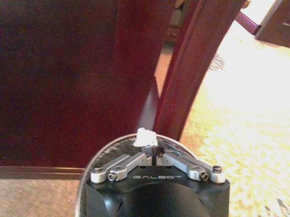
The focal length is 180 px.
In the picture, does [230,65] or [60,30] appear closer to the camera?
[60,30]

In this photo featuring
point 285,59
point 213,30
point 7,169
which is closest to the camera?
point 213,30

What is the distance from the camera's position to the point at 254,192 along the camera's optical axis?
587 millimetres

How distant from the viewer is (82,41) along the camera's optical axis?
622 millimetres

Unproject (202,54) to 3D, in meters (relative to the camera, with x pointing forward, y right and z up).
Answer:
(0.305, 0.103, 0.096)

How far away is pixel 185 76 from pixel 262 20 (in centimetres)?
174.1

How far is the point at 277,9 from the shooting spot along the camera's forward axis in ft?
4.781

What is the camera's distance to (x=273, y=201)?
579 mm

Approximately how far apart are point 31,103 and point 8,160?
194mm

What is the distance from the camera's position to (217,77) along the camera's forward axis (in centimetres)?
103.3

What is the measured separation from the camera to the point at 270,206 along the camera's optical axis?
0.566 meters

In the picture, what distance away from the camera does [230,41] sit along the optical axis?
4.798 feet

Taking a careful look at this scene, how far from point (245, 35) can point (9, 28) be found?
1801 mm

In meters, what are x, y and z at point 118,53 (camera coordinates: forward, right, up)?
(0.670, -0.090, 0.211)

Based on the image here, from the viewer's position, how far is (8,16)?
0.539 metres

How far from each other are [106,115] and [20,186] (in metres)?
0.303

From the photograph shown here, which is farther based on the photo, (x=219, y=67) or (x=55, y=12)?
(x=219, y=67)
